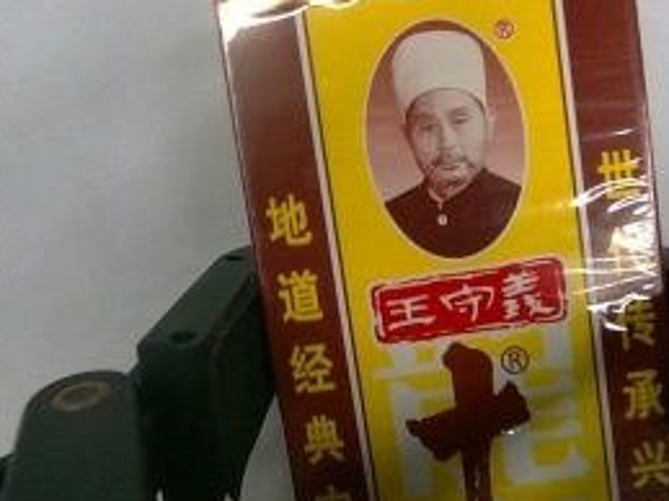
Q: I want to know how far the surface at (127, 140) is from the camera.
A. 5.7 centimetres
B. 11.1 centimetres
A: B
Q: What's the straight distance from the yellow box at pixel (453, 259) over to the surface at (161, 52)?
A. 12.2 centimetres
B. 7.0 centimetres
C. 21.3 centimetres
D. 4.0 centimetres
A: B
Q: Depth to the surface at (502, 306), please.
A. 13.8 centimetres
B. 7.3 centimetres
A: B
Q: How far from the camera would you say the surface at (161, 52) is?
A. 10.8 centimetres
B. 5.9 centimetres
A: A
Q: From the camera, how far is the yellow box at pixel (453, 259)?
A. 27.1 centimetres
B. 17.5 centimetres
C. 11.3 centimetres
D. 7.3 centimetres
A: D
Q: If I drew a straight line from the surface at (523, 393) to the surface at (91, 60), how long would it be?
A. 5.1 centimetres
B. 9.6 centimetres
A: B
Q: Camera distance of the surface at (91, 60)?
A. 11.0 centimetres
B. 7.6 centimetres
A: A
